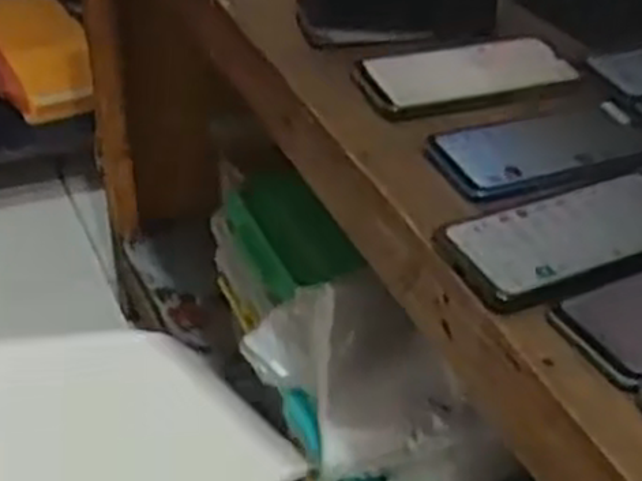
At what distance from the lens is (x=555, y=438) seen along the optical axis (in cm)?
52.9

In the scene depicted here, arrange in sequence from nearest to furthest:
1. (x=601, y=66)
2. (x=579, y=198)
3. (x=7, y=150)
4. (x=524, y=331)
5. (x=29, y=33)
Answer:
(x=524, y=331)
(x=579, y=198)
(x=601, y=66)
(x=7, y=150)
(x=29, y=33)

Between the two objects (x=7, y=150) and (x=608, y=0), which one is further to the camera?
(x=7, y=150)

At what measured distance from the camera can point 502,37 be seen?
2.749 feet

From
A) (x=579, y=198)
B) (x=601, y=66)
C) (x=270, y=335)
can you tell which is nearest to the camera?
(x=579, y=198)

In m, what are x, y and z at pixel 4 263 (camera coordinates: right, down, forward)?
(-0.572, 0.044, 1.872)

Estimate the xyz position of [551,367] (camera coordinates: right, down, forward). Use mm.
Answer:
(123, 68, 537)

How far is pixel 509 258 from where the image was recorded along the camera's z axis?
0.601 m

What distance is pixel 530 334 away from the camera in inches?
21.89

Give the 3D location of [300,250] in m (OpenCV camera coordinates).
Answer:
(-0.024, 0.012, 1.218)

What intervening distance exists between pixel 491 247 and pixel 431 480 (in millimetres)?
328

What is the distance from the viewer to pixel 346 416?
3.050 feet

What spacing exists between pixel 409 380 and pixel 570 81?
310 mm

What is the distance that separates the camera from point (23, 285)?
6.061 feet

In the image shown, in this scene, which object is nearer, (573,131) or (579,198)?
(579,198)

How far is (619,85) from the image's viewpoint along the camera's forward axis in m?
0.770

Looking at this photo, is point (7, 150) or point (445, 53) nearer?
point (445, 53)

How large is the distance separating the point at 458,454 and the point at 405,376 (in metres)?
0.093

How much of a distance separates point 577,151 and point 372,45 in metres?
0.198

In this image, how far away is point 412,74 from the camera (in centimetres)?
79.0

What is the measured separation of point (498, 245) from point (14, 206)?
1.496 meters

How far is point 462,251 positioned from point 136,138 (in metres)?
0.961

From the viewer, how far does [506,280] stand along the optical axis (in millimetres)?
589
